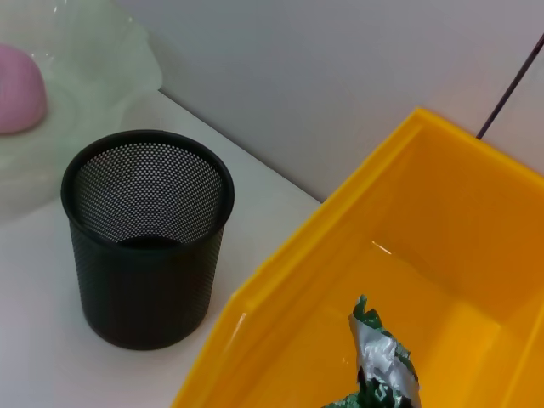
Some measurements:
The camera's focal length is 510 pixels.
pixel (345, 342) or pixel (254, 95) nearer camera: pixel (345, 342)
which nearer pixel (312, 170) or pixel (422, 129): pixel (422, 129)
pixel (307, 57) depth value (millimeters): 352
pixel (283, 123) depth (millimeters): 398
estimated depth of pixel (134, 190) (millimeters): 302
